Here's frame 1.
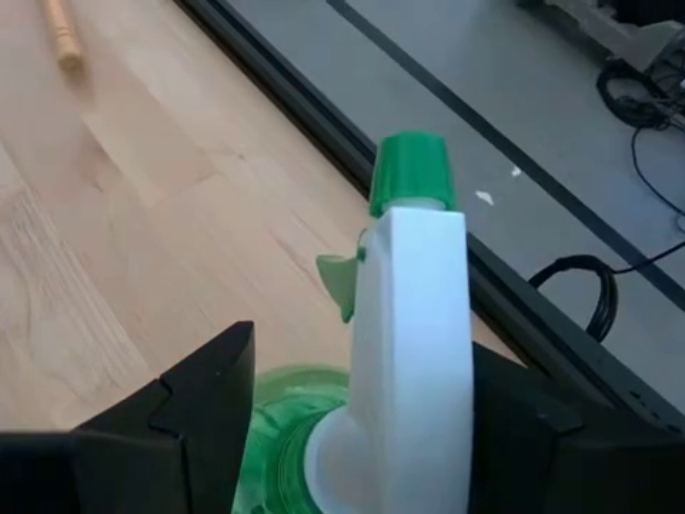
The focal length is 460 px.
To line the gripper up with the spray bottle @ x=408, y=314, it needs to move 1.0 centimetres right.
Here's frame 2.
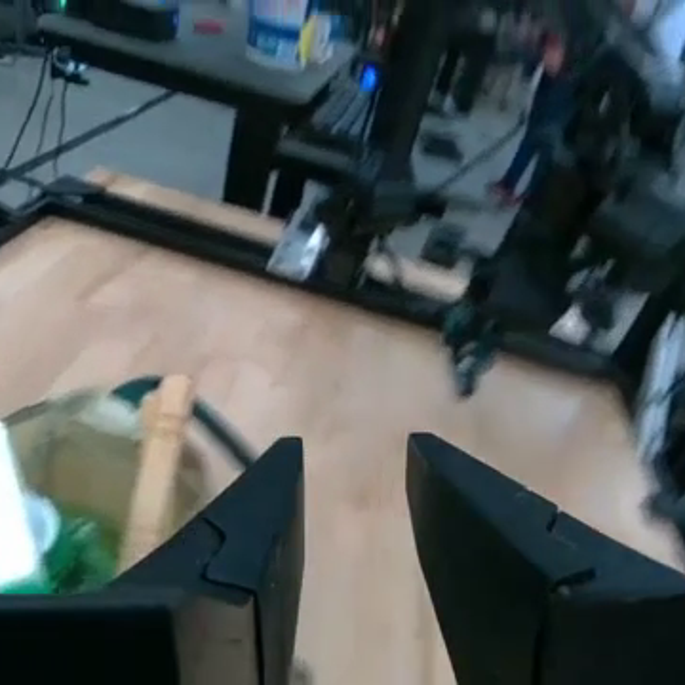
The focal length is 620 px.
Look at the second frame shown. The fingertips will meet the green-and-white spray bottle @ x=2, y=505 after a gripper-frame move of 10.2 centimetres left, 5.7 centimetres down and 6.9 centimetres forward.
